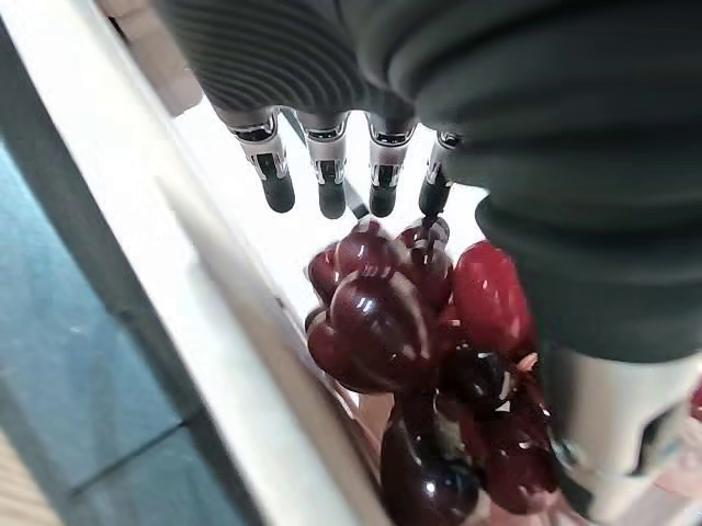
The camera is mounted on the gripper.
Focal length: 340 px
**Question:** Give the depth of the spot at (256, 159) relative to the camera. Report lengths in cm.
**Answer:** about 13.0 centimetres

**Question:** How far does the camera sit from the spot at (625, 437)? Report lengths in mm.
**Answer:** about 72 millimetres

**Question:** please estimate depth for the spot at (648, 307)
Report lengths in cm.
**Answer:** about 5.5 centimetres

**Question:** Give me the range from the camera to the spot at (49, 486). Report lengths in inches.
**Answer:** about 2.5 inches

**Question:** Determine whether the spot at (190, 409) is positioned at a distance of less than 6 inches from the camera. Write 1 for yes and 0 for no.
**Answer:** 1

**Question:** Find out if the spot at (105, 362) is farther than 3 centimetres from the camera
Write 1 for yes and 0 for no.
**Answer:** 1

